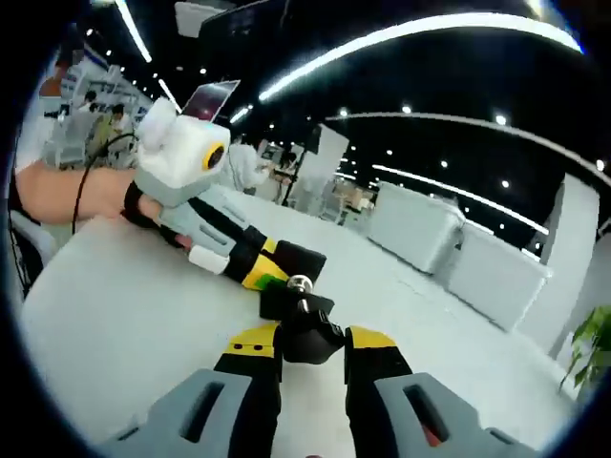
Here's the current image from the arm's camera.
(1) For point (231, 83) and point (264, 319), whose distance to the camera is larger?
[A] point (231, 83)
[B] point (264, 319)
Solution: A
(2) Give an estimate of the distance between point (231, 83) and the knob at (307, 322).
[A] 163.0 cm
[B] 91.4 cm
Solution: B
(3) Compare point (216, 242) with the knob at (307, 322): which one is closer to the camera?
[A] point (216, 242)
[B] the knob at (307, 322)
Solution: B
